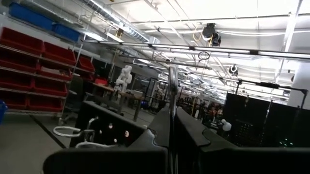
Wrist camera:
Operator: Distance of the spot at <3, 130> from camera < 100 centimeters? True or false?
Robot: False.
